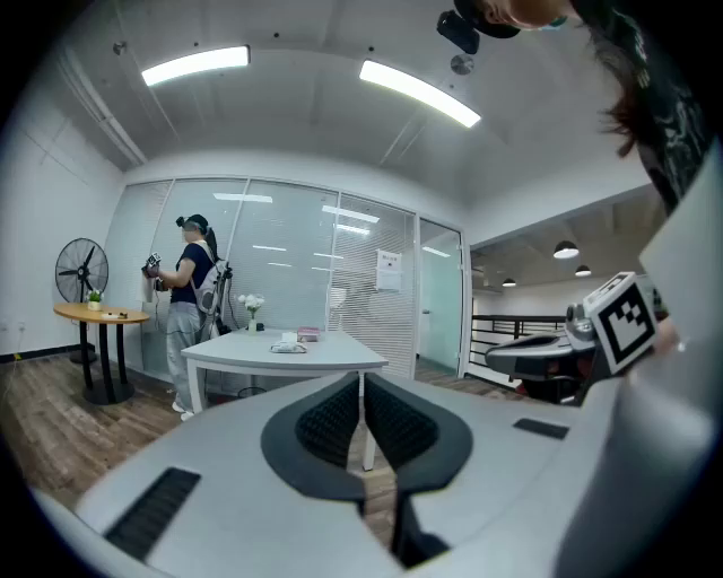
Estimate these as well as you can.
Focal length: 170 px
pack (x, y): column 290, row 347
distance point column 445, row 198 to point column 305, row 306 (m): 2.83
